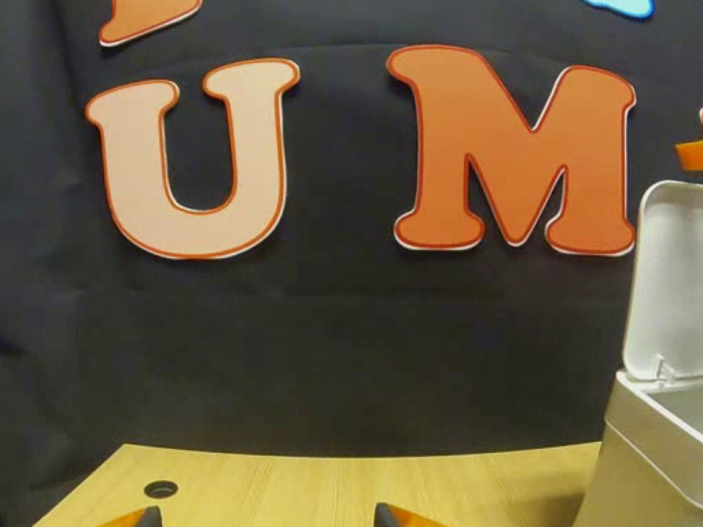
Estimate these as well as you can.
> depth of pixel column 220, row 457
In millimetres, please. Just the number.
623
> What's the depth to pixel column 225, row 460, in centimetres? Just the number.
61.7
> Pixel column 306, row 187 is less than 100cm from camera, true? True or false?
True
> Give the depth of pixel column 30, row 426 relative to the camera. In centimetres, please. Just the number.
52.0
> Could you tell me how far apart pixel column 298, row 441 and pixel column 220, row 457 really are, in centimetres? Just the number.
14.1
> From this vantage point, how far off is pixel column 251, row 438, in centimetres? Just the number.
61.1
